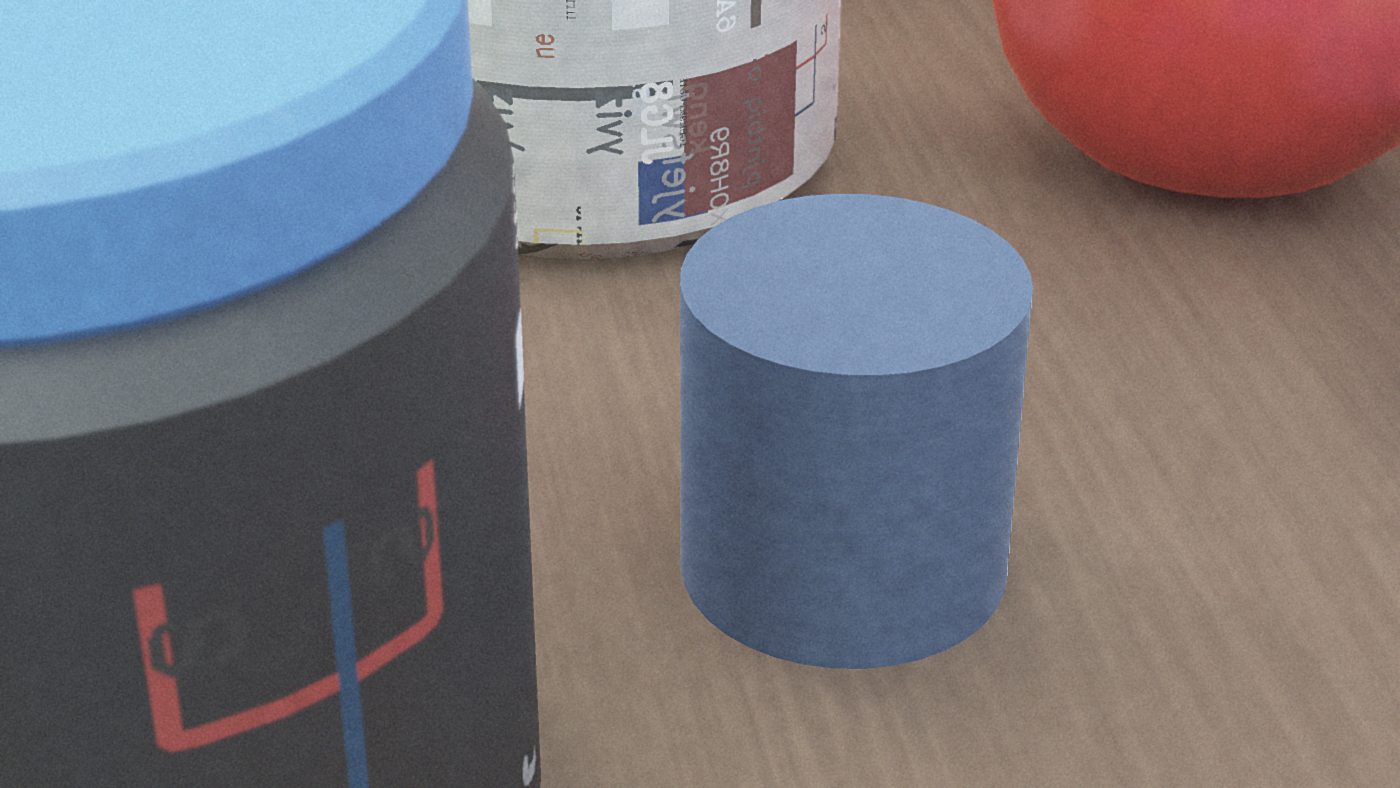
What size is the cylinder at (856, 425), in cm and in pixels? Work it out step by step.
Actual size ≈ 5.7 cm
Opposite edges: (856, 194), (856, 668)
Apparent size = 668 - 194 = 474 px
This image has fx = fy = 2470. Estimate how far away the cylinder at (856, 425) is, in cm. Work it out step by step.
Depth = focal length · actual size / apparent size = 2470 · 5.7 / 474 = 29.7 cm
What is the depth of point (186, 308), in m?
0.190
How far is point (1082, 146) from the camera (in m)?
0.375
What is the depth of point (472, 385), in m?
0.215
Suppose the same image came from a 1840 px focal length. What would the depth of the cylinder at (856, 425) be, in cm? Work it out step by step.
Depth = focal length · actual size / apparent size = 1840 · 5.7 / 474 = 22.1 cm
